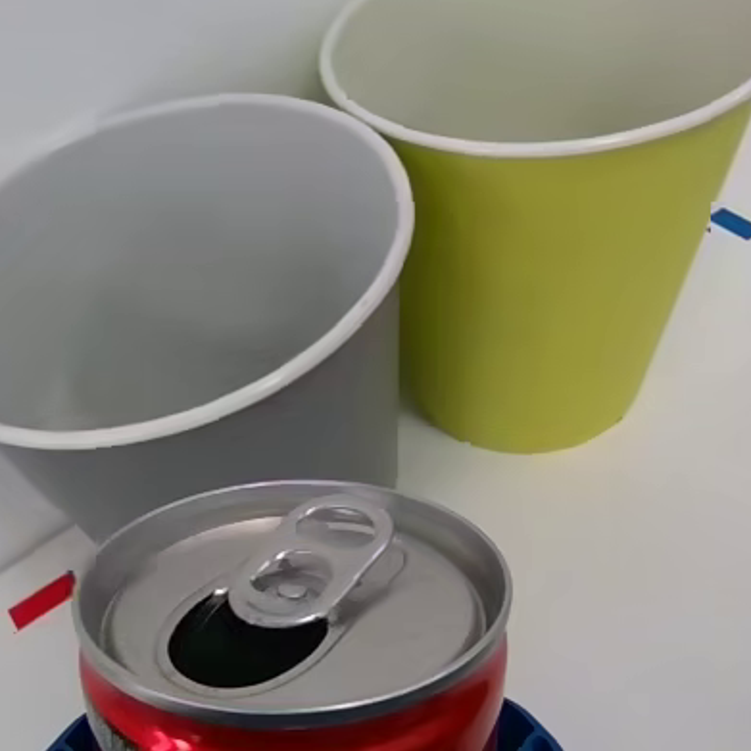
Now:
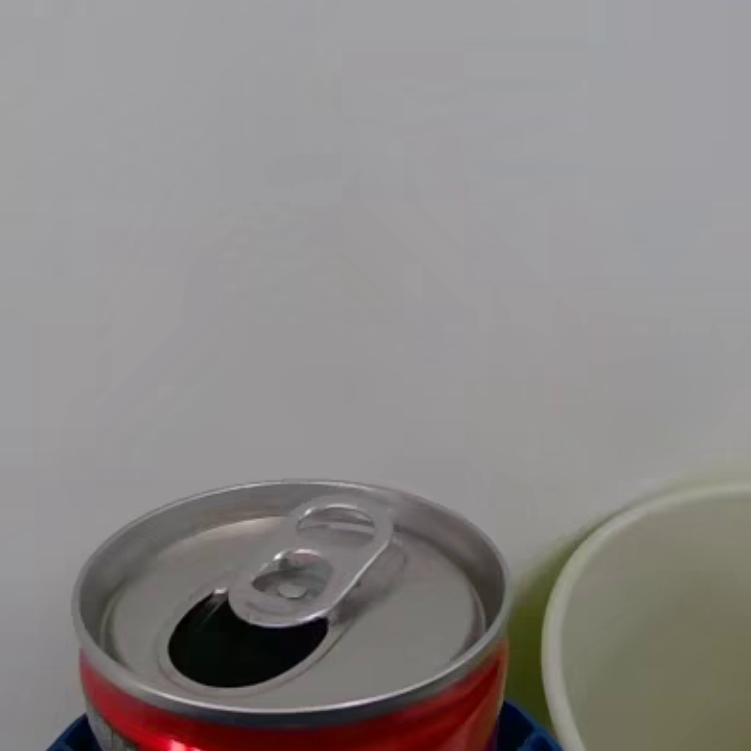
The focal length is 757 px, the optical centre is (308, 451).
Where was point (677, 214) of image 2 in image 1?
out of view
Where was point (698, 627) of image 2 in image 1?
[478, 81]
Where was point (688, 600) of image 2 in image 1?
[465, 56]
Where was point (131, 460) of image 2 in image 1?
out of view
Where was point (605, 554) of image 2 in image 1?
[380, 4]
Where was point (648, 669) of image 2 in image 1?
[445, 120]
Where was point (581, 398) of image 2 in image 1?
out of view
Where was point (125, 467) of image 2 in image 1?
out of view
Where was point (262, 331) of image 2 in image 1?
out of view
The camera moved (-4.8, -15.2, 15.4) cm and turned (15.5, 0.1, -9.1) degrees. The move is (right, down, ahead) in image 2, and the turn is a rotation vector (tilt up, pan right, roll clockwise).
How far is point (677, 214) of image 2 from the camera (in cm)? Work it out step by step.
In image 1: out of view, so can't triangulate
Estimated depth ≈ 24.7 cm
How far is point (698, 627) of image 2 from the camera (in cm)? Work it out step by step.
In image 1: (478, 81)
Lens distortion: small
With the camera's turn undone = (478, 81) rotated by (-15.5, -0.1, 9.1) degrees = (499, 337)
Parallax in y = 337 - 627 = -290 px
Pixels from centre = 337 - 451 = -114 px
Depth = (focal length * move down - pixels from centre * move ahead) / parallax = (757 * (-15.2) - (-114) * 15.4) / (-290) = (-11506.4 - (-1755.6)) / (-290) = -9750.8 / (-290) = 33.6 cm
